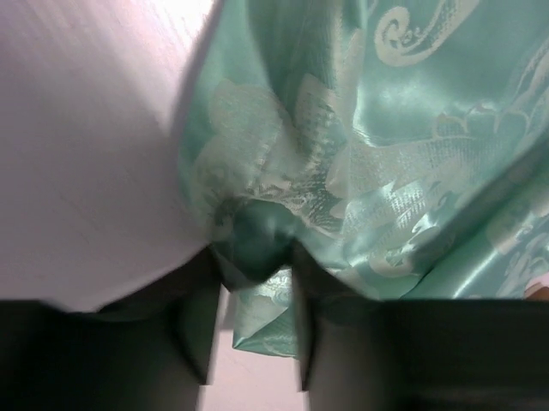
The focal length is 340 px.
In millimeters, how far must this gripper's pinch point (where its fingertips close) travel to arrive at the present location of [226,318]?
63

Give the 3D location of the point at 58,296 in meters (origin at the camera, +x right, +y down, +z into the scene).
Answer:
(-0.083, 0.035, 0.133)

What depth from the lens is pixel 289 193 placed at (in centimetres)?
12.8

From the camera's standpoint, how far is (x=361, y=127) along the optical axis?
0.145m

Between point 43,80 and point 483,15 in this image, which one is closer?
point 43,80

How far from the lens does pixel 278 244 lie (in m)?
0.130

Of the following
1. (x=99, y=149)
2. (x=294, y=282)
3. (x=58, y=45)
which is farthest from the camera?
(x=294, y=282)

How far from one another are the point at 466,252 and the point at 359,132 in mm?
144

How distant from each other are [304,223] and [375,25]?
7.7 cm

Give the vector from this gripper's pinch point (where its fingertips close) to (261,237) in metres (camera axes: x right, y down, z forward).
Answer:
(0.003, -0.006, -0.024)

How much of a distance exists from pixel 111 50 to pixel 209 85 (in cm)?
2.9

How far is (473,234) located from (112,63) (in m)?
0.238

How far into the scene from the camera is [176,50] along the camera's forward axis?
9.9 centimetres

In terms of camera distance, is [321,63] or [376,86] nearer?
[321,63]

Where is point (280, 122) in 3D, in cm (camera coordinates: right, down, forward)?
(0.5, -3.0, 11.9)

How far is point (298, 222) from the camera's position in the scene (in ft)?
0.441

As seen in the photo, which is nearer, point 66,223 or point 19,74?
point 19,74

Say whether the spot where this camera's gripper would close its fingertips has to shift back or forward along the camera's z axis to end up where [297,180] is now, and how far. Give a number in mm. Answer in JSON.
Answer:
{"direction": "back", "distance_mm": 23}

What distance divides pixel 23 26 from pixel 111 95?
0.024m

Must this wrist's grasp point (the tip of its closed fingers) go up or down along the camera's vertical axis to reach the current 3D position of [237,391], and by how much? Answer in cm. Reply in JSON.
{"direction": "down", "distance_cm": 12.4}

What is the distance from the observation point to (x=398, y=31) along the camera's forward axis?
0.123 meters

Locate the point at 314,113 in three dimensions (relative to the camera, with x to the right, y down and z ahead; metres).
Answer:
(0.016, -0.032, 0.113)

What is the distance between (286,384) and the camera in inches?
11.46

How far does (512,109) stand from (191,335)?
0.641 ft

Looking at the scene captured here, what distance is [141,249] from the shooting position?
136 millimetres

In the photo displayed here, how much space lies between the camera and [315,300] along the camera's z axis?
3.76 inches

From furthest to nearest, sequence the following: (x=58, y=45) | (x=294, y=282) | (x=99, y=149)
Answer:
(x=294, y=282), (x=99, y=149), (x=58, y=45)
